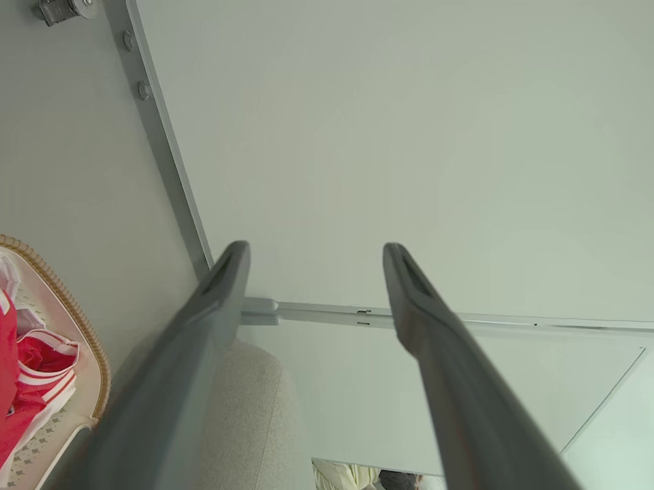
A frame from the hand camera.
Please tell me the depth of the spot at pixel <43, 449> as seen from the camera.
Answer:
The depth is 37.6 cm.
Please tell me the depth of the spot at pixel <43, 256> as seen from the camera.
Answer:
The depth is 47.3 cm.
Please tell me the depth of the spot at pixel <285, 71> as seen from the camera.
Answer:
The depth is 57.7 cm.
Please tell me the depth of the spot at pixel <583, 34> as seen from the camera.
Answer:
The depth is 49.2 cm.
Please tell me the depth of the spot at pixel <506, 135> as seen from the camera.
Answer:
The depth is 60.0 cm.
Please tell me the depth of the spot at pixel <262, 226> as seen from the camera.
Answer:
The depth is 79.2 cm.
